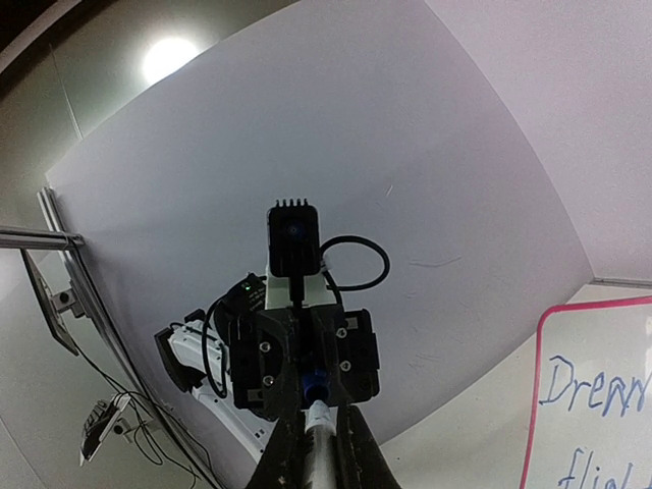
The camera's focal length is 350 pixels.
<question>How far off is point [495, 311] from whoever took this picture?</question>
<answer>approximately 70.3 cm</answer>
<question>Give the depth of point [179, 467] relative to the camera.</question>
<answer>approximately 72.9 cm</answer>
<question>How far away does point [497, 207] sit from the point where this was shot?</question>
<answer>approximately 71.4 cm</answer>
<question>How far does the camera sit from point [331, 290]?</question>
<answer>approximately 26.3 cm</answer>
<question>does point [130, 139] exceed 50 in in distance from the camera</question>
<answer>no</answer>
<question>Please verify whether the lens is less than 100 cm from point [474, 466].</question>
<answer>yes</answer>
